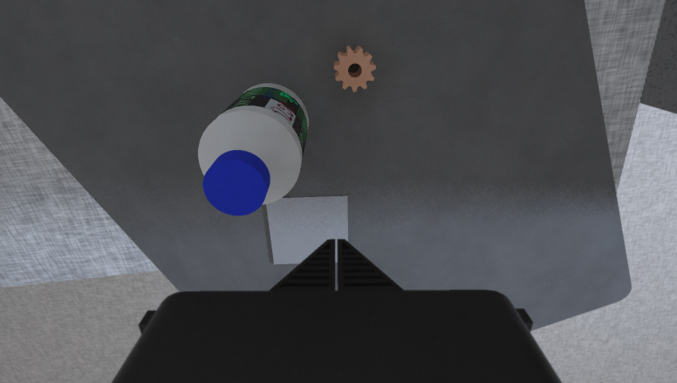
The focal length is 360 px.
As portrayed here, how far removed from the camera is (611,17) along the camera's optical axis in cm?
24.9

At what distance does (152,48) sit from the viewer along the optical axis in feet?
0.826

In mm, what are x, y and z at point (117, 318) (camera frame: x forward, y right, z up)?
(1532, -939, -541)

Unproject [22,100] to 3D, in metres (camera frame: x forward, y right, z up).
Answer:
(0.266, -0.234, 0.067)

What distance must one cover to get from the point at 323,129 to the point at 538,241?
22.3 centimetres

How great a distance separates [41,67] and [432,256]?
1.129 ft

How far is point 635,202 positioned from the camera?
4.332 feet

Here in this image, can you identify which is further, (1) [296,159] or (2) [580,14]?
(2) [580,14]

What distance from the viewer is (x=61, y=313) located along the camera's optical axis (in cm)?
151.2

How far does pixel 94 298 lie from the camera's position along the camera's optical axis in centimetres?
148.0

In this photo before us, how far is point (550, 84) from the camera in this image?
0.268 metres

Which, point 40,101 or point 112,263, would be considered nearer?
point 40,101

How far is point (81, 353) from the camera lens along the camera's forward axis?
1.621 metres

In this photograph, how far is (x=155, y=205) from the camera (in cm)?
30.8

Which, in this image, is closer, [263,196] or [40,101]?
[263,196]

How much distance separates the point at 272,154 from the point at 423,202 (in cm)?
16.7

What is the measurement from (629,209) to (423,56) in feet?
4.887
